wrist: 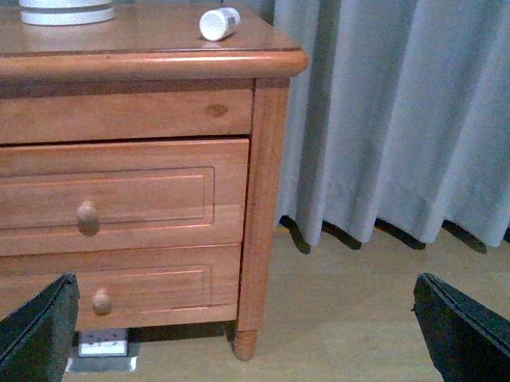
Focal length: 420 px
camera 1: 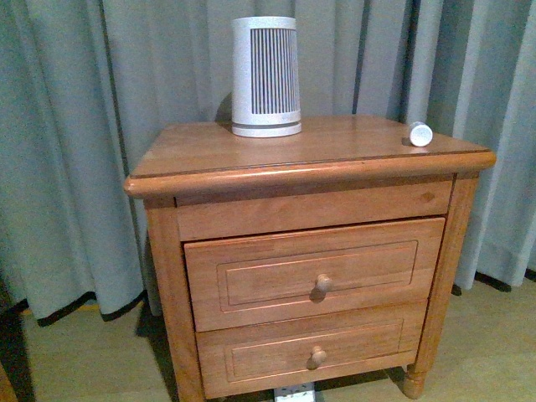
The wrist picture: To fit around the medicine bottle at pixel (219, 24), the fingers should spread 1.2 in.
